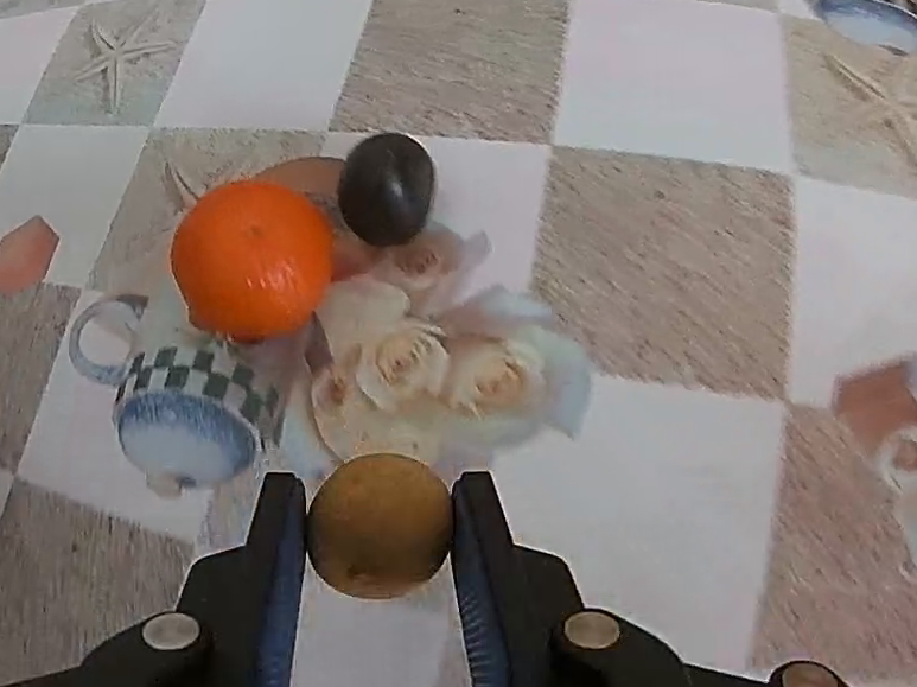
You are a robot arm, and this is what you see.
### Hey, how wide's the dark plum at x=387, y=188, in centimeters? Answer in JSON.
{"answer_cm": 2.4}

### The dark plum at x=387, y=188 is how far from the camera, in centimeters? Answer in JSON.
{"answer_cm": 17.5}

